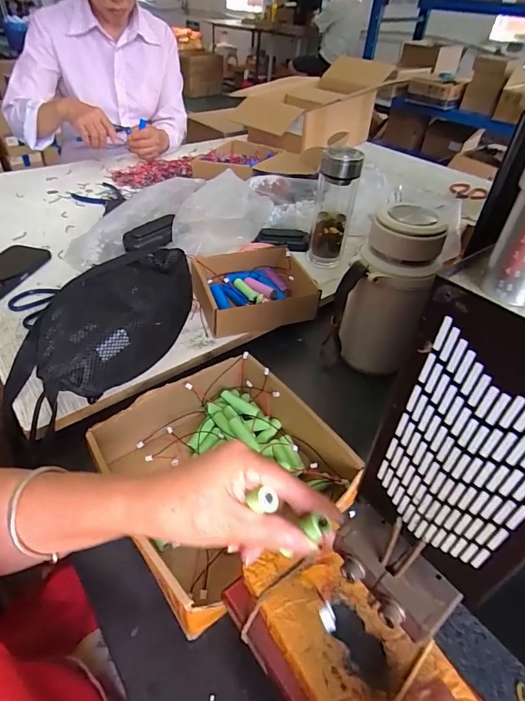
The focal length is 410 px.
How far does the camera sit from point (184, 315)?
1.674ft

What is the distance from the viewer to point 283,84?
131.4 cm

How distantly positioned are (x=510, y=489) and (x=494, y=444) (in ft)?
0.054

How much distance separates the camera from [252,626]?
0.283 meters

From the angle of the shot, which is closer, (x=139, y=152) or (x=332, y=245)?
(x=332, y=245)

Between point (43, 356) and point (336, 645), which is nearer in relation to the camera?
point (336, 645)

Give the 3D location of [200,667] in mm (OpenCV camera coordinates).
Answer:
(-49, 244, 331)

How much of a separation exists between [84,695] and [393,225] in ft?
1.721

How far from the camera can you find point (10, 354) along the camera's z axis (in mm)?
518

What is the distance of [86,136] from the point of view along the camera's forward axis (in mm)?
938

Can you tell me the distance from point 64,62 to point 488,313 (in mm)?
1368

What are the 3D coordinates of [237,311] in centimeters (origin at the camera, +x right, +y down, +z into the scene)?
(-3.5, -5.5, 55.0)

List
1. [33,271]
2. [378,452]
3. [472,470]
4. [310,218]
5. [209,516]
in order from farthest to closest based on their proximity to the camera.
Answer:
[310,218] > [33,271] > [209,516] > [378,452] > [472,470]

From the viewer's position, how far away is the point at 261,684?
326 mm

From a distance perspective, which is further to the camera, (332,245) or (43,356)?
(332,245)

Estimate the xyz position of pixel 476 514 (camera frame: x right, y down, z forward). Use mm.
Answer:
(79, 60, 159)

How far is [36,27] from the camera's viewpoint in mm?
1011

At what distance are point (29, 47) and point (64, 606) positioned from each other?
130.5 cm

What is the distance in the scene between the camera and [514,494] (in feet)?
0.465

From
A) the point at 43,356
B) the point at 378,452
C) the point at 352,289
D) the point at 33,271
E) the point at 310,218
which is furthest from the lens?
the point at 310,218

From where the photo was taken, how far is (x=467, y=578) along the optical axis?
17.8 centimetres

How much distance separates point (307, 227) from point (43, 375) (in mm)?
533

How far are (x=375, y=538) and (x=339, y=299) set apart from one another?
1.160 ft
